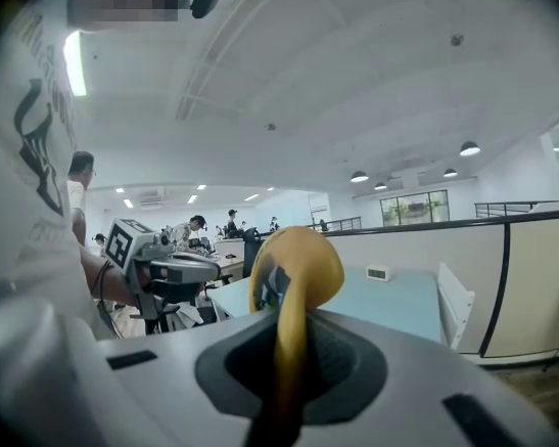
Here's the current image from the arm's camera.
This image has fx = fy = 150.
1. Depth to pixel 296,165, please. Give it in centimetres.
Approximately 432.0cm
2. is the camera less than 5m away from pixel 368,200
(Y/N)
N
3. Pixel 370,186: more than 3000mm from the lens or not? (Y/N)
Y
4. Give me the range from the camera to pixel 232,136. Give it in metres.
Approximately 3.094m
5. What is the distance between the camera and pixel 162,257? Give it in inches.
Approximately 9.3in
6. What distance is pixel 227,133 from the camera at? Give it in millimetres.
Approximately 3012mm
